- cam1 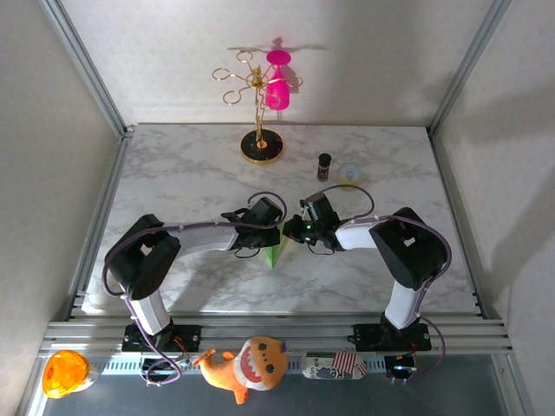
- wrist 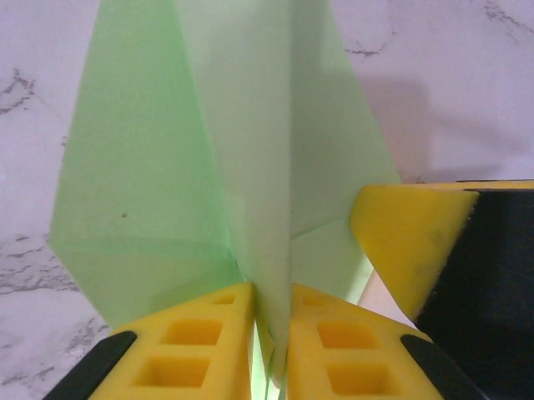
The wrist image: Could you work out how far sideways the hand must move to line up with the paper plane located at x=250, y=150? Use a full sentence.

The left/right gap between the gripper fingers and the paper plane located at x=250, y=150 measures 6 millimetres left.

